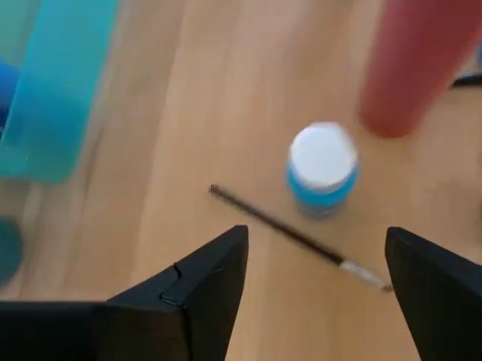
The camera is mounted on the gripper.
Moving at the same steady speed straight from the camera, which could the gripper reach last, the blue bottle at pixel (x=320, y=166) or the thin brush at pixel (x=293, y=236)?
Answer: the thin brush
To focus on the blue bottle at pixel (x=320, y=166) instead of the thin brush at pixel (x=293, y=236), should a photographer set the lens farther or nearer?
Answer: nearer
